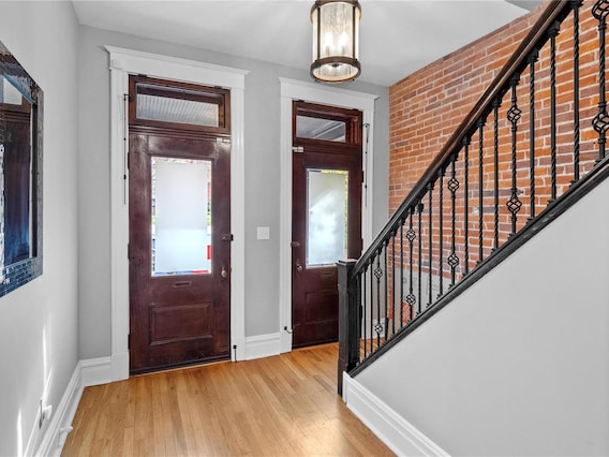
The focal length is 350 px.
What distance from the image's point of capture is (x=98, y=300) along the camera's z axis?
286 cm

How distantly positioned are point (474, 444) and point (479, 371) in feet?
1.12

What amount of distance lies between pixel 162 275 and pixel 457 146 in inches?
100

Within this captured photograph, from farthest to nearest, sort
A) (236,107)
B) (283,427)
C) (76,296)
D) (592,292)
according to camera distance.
(236,107) > (76,296) > (283,427) > (592,292)

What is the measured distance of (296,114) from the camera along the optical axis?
3659 mm

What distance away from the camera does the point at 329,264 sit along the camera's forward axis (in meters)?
3.84

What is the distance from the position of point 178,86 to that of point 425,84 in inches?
95.5

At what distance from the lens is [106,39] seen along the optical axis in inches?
113

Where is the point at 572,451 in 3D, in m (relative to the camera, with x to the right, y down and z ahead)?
(0.94, 0.78, 1.27)

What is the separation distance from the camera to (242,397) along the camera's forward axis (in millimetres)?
2660

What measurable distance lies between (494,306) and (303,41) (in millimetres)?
2637

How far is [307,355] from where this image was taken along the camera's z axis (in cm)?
351

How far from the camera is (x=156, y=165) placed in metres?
3.06

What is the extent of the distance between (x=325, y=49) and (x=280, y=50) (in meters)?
1.39

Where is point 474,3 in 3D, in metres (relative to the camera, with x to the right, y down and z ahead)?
(1.23, -1.63, 2.60)

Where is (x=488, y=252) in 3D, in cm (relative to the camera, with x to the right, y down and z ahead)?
(153, 20, 299)

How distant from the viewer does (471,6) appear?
2641 mm

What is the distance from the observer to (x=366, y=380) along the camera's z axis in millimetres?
2388

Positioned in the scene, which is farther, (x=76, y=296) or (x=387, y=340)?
(x=76, y=296)

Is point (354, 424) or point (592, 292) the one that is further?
point (354, 424)

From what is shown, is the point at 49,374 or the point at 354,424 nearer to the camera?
the point at 49,374

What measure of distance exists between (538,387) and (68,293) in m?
2.74

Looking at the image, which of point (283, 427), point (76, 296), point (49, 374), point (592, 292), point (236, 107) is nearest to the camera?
point (592, 292)
